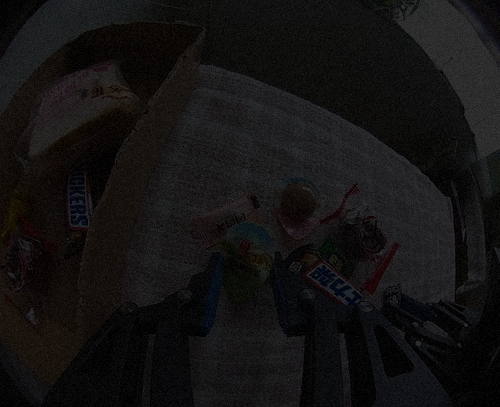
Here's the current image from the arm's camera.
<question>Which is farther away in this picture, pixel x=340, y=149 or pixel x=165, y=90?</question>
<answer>Pixel x=340, y=149.</answer>
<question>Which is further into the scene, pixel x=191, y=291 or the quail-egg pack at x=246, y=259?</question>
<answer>The quail-egg pack at x=246, y=259.</answer>
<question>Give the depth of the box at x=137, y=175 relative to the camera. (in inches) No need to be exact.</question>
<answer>3 inches.</answer>
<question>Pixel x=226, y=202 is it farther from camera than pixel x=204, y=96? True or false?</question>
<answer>False.</answer>
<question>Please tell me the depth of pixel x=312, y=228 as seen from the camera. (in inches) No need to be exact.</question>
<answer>6 inches.</answer>
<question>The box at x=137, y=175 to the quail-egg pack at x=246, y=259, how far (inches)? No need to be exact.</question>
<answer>3 inches.</answer>
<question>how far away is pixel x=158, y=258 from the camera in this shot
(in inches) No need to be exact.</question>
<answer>4 inches.</answer>
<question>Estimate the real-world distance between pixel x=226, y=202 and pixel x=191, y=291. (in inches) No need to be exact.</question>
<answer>3 inches.</answer>
